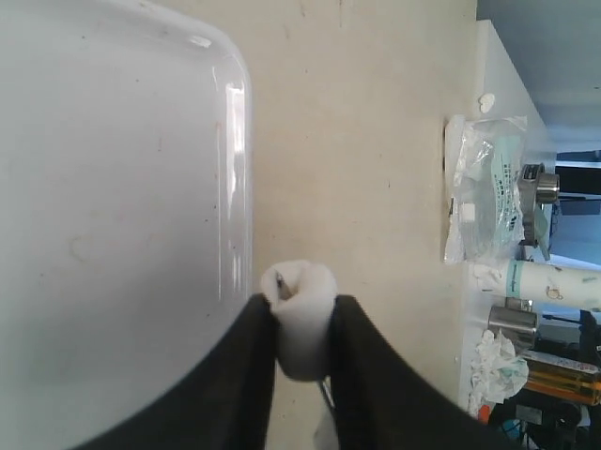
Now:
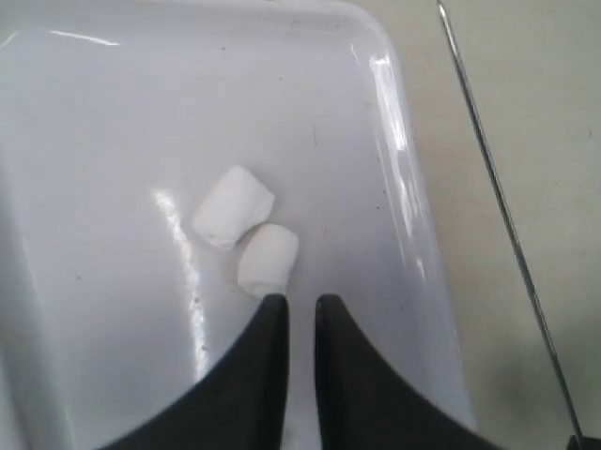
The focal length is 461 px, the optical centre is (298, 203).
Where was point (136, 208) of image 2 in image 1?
out of view
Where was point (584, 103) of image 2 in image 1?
[388, 160]
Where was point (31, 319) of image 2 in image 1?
out of view
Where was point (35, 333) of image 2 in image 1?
out of view
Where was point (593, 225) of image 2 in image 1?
[375, 260]
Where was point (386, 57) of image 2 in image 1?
[242, 88]
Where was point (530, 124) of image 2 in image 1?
[345, 169]
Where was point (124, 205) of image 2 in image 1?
out of view
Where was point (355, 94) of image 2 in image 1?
[206, 113]
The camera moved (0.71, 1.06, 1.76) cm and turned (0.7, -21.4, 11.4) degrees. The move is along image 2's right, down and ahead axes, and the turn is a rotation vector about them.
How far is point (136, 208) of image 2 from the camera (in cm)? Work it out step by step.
In image 1: out of view, so can't triangulate
Estimated depth ≈ 15.9 cm
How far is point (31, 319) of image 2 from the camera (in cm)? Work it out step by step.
In image 1: out of view, so can't triangulate
Estimated depth ≈ 13.8 cm
